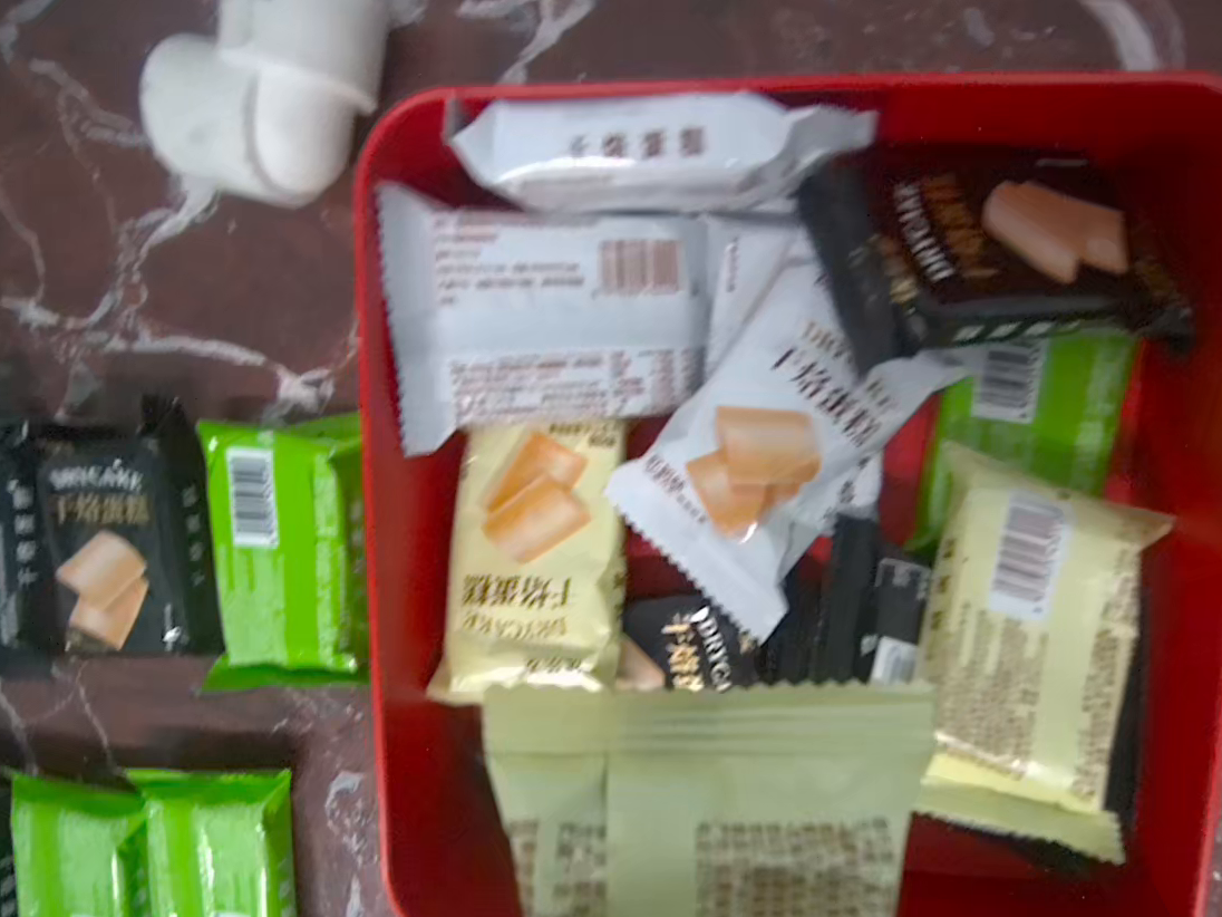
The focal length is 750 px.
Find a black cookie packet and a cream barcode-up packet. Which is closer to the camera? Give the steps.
Black cookie packet: at (125, 507), depth ≈ 22.3 cm
Cream barcode-up packet: at (1031, 618), depth ≈ 16.8 cm
Depths: 16.8 < 22.3
Answer: cream barcode-up packet
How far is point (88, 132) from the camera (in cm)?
22.7
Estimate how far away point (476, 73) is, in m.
0.210
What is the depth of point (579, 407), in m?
0.190
